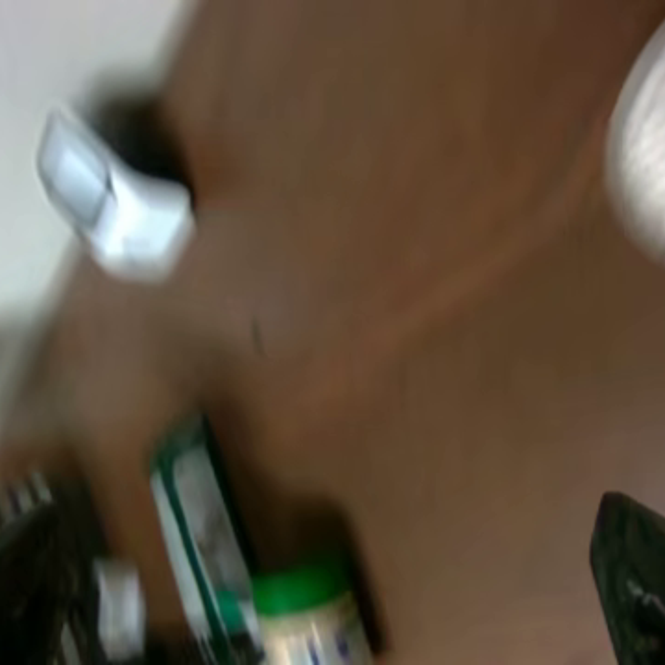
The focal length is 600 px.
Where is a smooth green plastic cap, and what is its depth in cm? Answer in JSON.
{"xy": [303, 588], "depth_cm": 39.4}
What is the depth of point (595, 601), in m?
0.291
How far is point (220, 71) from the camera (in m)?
0.468
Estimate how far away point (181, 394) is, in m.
0.558
